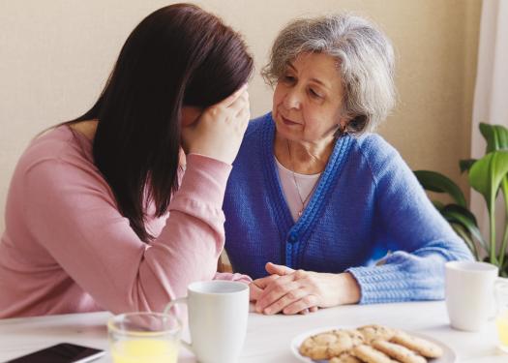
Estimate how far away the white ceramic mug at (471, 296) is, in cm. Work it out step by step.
Edges: (472, 261), (472, 331)
Real size ≈ 11.1 cm
Size in pixels = 331 − 261 = 70 px
Focal length ≈ 670 px
Distance from the camera = focal length × real size ÷ size in pixels = 670 × 11.1 ÷ 70 = 106.2 cm
